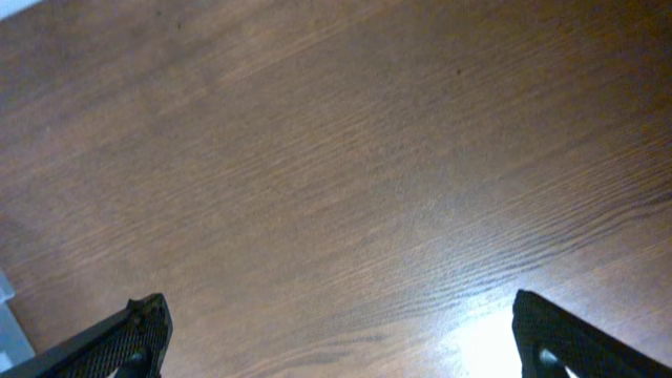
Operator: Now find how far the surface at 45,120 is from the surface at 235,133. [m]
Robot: Measured point to point, the surface at 235,133 and the surface at 45,120 are 0.185 m apart.
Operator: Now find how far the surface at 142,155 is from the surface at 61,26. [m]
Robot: Measured point to point, the surface at 61,26 and the surface at 142,155 are 0.147 m apart.
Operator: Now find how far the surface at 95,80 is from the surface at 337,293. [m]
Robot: Measured point to point, the surface at 337,293 and the surface at 95,80 are 0.305 m apart.
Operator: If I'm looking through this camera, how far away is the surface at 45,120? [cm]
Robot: Looking through the camera, the surface at 45,120 is about 32.2 cm away.
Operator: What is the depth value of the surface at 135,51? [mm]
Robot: The estimated depth of the surface at 135,51 from the camera is 320 mm.
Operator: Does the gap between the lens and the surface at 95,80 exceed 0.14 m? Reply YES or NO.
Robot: YES
